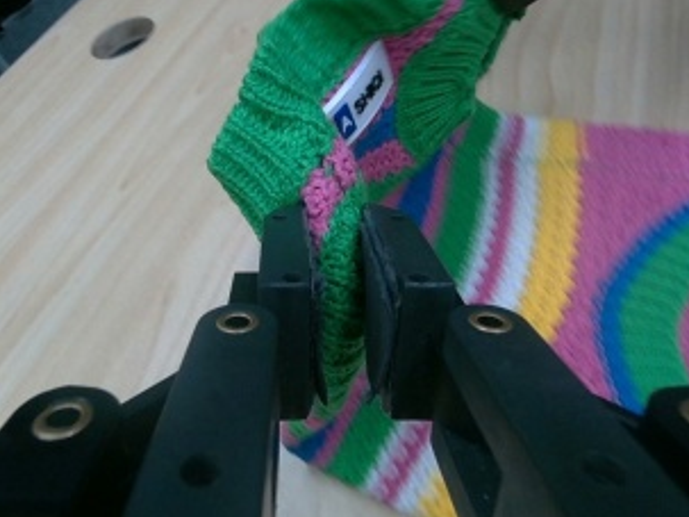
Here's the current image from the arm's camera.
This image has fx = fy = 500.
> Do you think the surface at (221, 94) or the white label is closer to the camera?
the white label
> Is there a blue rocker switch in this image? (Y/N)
N
